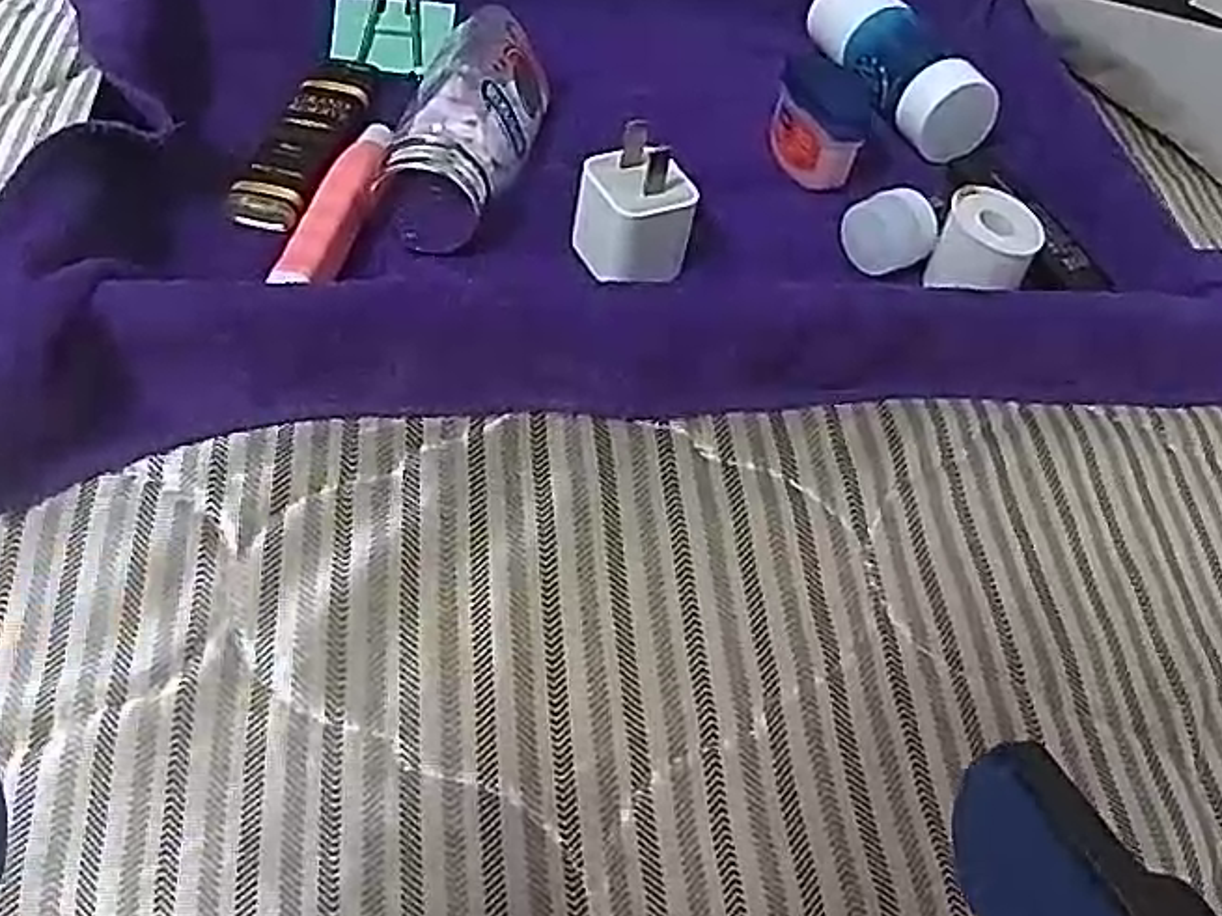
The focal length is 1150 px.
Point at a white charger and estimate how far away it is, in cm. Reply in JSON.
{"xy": [635, 215], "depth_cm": 29.5}
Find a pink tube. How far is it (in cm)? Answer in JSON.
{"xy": [327, 230], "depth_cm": 30.2}
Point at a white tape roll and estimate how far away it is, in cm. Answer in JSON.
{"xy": [980, 234], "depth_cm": 30.2}
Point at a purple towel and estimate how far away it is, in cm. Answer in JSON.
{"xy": [612, 360], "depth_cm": 27.6}
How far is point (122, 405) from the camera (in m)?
0.268
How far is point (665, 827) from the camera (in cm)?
22.1
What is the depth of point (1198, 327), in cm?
28.4
